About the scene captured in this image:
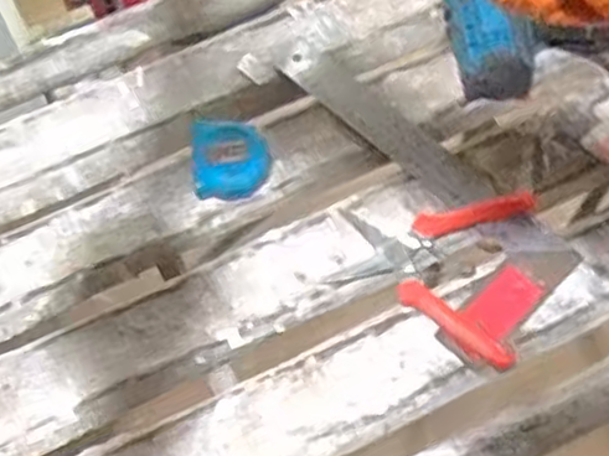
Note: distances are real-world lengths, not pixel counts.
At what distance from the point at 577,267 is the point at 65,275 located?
39.8 cm

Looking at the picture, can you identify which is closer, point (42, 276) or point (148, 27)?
point (42, 276)

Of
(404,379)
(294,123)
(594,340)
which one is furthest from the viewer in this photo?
(594,340)

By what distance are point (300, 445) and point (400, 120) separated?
0.915ft

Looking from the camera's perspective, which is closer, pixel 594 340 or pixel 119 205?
pixel 119 205

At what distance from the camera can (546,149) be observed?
0.70 meters

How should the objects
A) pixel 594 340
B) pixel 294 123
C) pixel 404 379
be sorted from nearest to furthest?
pixel 404 379 < pixel 294 123 < pixel 594 340

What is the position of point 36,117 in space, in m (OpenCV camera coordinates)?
(-0.232, -0.096, 0.737)

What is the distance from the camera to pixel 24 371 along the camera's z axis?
647mm

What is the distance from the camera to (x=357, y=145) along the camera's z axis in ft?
2.34

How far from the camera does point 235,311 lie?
0.66 metres

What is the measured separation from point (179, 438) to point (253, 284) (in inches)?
5.02

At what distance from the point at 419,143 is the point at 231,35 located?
198mm

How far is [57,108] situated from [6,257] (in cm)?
14.3

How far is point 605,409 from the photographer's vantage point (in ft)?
2.02

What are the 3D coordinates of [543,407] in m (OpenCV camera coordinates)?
(0.171, 0.129, 0.625)

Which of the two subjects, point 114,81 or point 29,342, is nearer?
point 29,342

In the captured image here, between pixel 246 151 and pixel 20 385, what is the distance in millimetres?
249

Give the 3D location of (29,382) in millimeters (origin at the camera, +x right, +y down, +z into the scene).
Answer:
(-207, 116, 642)

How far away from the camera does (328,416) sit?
0.63 meters

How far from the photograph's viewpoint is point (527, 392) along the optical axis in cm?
212.9

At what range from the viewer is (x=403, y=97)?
0.73 meters

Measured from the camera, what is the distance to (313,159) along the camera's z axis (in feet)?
2.32
